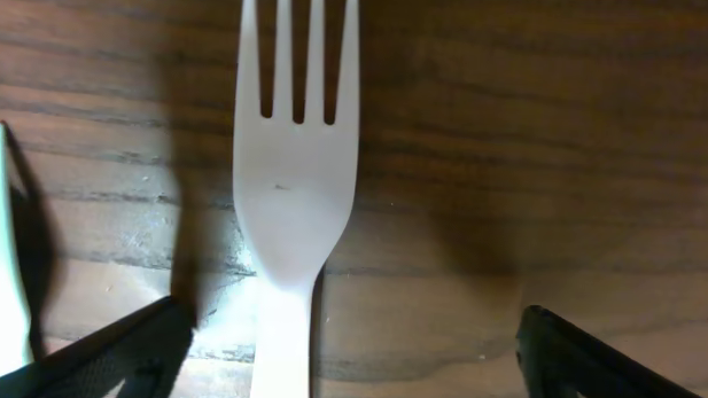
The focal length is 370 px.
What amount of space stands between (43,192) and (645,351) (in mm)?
165

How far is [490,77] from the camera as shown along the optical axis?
0.250 feet

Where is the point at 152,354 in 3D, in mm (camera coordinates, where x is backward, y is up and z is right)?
(-81, -34, -44)

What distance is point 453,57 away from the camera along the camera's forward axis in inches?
2.93

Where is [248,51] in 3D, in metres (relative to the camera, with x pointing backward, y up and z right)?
(-0.071, 0.029, -0.020)

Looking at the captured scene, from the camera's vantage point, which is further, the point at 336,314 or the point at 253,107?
the point at 336,314

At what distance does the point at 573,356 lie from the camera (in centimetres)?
7.4

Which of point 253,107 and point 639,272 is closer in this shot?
point 253,107

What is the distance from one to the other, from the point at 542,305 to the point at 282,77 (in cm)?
8.8

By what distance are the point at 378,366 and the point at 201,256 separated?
0.059 metres

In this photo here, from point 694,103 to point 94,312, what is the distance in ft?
0.498

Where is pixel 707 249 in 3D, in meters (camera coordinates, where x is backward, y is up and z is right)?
(-0.095, -0.013, 0.090)

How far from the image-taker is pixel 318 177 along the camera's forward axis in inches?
3.21

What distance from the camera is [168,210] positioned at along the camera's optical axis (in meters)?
0.086

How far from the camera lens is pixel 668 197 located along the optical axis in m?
0.089

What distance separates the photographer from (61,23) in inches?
2.74

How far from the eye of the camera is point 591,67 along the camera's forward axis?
0.249 feet

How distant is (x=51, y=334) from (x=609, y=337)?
156 mm

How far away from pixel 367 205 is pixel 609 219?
6.0 cm

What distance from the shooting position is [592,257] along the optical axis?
0.312 ft
